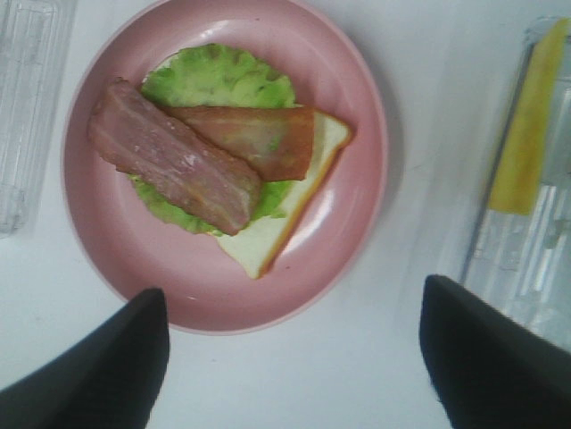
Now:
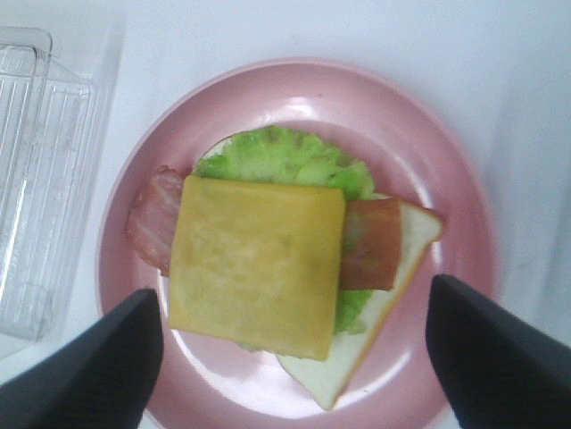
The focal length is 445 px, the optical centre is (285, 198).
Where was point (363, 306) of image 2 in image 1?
[284, 195]
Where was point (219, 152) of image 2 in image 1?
[167, 65]
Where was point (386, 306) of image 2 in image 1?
[304, 195]
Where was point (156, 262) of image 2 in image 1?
[113, 159]
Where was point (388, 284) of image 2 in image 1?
[301, 175]
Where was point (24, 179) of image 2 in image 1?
out of view
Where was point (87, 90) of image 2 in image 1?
[51, 8]
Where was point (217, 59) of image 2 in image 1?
out of view
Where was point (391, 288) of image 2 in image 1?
[304, 178]
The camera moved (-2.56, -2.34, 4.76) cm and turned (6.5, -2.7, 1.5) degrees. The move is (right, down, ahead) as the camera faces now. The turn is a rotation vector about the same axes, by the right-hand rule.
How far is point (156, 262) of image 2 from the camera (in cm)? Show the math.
In image 1: (113, 159)
Lens distortion: small
Corrected for the turn = (113, 159) rotated by (-6.5, 2.7, -1.5) degrees = (137, 214)
Shift in y = 214 - 262 = -48 px
Pixels from centre = 214 - 198 = 16 px
Depth = (focal length * move down - pixels from centre * move ahead) / shift = (445 * (-2.34) - 16 * 4.76) / (-48) = (-1041.3 - 76.16) / (-48) = -1117.46 / (-48) = 23.3 cm
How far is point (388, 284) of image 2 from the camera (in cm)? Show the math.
In image 1: (301, 175)
Lens distortion: small
Corrected for the turn = (301, 175) rotated by (-6.5, 2.7, -1.5) degrees = (322, 225)
Shift in x = 322 - 388 = -66 px
Pixels from centre = 322 - 285 = 37 px
Depth = (focal length * move right - pixels from centre * move ahead) / shift = (445 * (-2.56) - 37 * 4.76) / (-66) = (-1139.2 - 176.12) / (-66) = -1315.32 / (-66) = 19.9 cm
